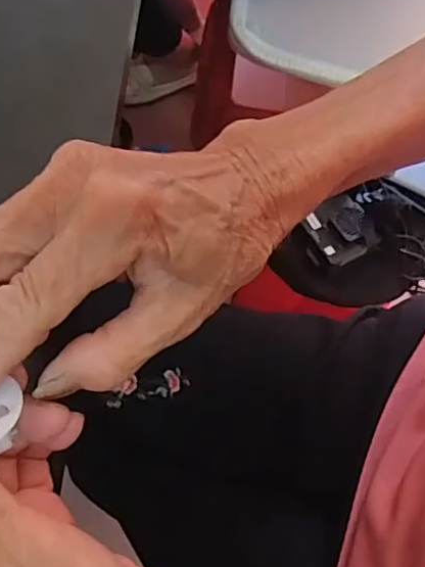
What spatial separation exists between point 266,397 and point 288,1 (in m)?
0.599

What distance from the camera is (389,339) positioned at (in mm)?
424

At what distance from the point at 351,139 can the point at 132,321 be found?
115mm

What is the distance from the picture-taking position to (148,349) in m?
0.199

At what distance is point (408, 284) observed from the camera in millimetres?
718

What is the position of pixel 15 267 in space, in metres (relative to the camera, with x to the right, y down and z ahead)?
(-0.066, -0.005, 0.186)

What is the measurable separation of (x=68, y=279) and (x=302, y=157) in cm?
10.5

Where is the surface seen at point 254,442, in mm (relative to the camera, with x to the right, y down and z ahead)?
(29, 116, 410)

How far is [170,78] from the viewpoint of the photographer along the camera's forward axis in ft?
4.032

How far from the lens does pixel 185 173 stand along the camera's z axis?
0.199m

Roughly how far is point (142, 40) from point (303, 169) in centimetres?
91.9

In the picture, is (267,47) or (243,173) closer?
(243,173)

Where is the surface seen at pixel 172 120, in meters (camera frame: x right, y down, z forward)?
(-0.096, -0.361, 1.287)

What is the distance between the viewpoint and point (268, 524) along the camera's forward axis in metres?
0.385

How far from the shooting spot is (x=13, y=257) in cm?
18.4

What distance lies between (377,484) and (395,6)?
68.0 centimetres

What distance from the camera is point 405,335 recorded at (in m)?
0.426

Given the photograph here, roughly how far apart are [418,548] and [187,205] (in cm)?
22.6

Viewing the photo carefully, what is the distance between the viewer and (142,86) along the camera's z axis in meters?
1.228
